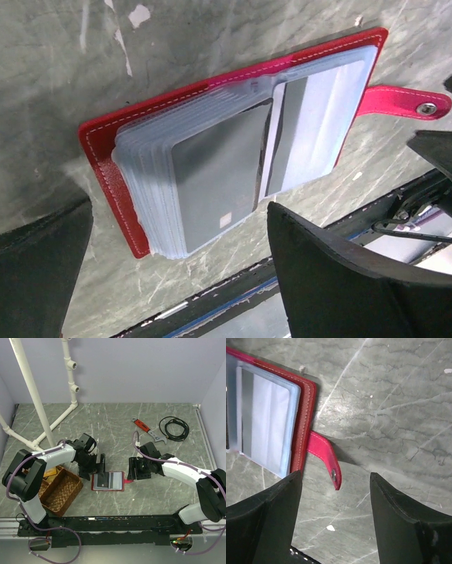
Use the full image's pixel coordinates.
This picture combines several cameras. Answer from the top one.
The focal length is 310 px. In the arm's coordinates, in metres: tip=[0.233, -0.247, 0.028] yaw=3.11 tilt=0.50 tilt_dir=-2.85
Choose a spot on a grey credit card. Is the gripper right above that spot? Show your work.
Grey credit card: pixel (215, 181)
Going straight down, the gripper lands at: (178, 206)
Error right in the picture ≈ 0.020 m
Error up in the picture ≈ 0.010 m
Picture right, in the arm's axes = (cos(yaw), sin(yaw)) = (cos(3.11), sin(3.11)) = (-1.000, 0.032)
Picture up, in the arm's axes = (-sin(yaw), cos(yaw)) = (-0.032, -1.000)
Move = error right * picture right + error up * picture up = 0.020 * (-1.000, 0.032) + 0.010 * (-0.032, -1.000) = (-0.020, -0.009) m
Goal = tip + move = (0.233, -0.247) + (-0.020, -0.009) = (0.213, -0.256) m
Distance to move = sqrt((-0.020)^2 + (-0.009)^2) = 0.022 m
Lined up (within 0.02 m)? 0.022 >= 0.02, so no
